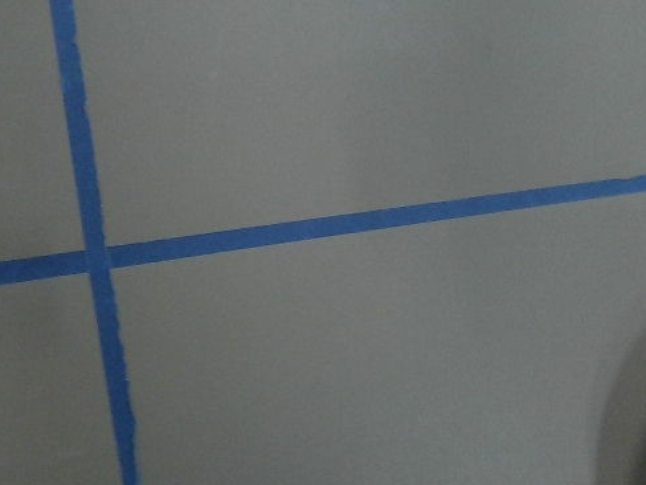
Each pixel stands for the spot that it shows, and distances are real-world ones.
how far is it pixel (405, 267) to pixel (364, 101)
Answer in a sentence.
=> Taking depth into account, pixel (405, 267) and pixel (364, 101) are 8.9 cm apart.
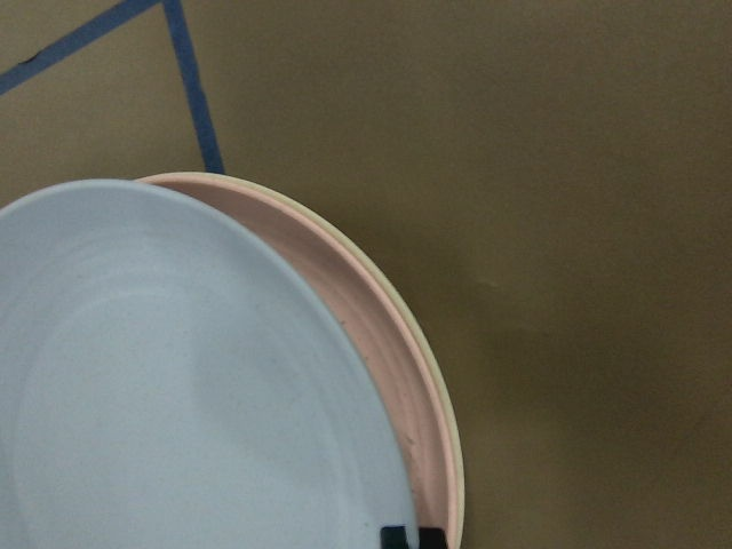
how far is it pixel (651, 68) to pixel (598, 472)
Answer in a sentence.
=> Taking depth into account, pixel (651, 68) and pixel (598, 472) are 13.9 cm apart.
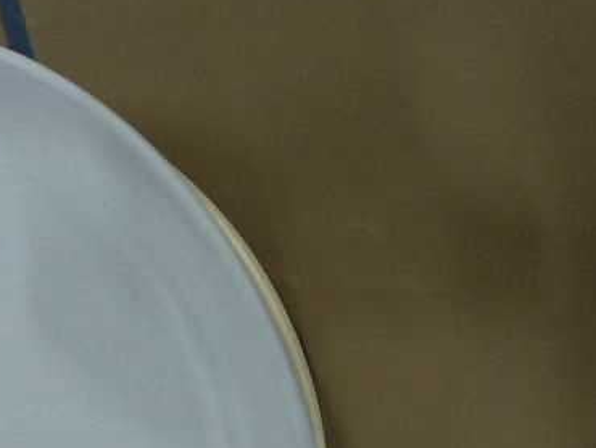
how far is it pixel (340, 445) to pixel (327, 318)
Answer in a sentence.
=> Taking depth into account, pixel (340, 445) and pixel (327, 318) are 3.8 cm apart.
